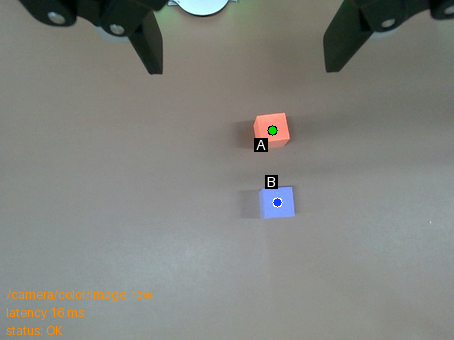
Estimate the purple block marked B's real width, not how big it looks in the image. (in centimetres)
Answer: 7.0 cm.
